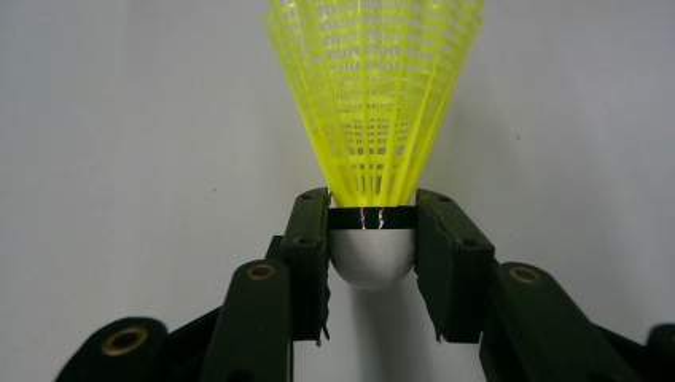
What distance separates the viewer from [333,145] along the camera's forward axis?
78mm

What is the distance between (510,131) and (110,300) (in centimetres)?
17.3

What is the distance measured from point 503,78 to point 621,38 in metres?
0.06

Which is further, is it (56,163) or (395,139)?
(56,163)

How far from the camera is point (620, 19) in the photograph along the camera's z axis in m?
0.15

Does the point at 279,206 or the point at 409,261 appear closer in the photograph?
the point at 409,261

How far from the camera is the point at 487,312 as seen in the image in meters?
0.07

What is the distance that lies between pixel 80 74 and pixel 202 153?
8.5 cm

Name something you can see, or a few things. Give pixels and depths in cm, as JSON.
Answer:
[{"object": "yellow shuttlecock", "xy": [374, 120], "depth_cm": 7.4}]

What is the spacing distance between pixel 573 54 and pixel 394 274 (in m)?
0.14

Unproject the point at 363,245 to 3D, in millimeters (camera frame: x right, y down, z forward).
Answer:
(6, 12, 78)

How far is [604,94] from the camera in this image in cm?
14.3

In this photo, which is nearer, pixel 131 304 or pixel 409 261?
pixel 409 261

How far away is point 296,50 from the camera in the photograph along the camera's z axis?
7.4 centimetres

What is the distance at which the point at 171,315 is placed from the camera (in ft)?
0.43

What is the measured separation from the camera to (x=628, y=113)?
13.9 cm

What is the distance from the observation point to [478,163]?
0.454 ft

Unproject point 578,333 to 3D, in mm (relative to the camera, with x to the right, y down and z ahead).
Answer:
(36, 22, 52)
